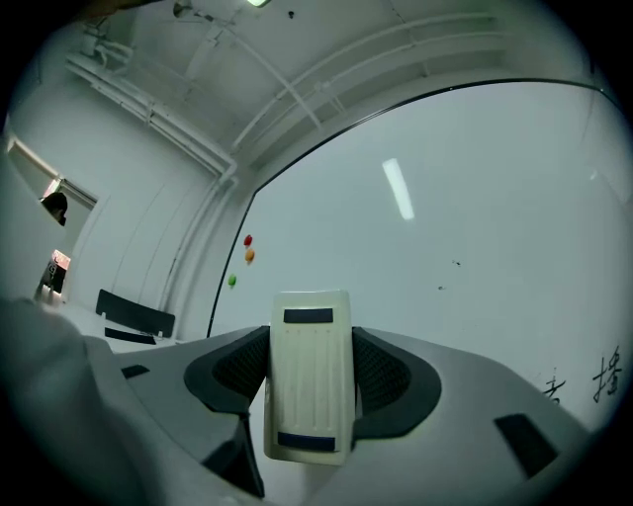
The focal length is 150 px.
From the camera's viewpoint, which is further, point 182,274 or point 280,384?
point 182,274

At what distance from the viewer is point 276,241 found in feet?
0.882

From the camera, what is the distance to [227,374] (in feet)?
0.172

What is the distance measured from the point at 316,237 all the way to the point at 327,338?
0.471 feet

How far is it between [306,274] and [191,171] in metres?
2.233

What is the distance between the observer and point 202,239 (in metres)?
1.499

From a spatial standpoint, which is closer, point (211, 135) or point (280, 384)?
point (280, 384)

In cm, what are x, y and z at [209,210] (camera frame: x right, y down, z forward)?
(-132.6, -54.8, 161.1)

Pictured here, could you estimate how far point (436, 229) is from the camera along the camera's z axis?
10.9 centimetres

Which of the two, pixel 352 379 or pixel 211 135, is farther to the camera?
pixel 211 135

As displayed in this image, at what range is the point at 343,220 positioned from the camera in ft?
0.604

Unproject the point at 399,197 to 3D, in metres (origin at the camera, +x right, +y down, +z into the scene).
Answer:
(0.092, -0.063, 0.146)

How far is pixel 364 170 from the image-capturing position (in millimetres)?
197

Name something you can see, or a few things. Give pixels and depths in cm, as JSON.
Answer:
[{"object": "cream eraser", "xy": [310, 387], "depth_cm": 6.6}]

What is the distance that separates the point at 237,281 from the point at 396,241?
1.053 feet

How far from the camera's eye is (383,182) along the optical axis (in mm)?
167

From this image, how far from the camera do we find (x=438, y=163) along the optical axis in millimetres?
125

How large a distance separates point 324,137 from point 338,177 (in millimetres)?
1466
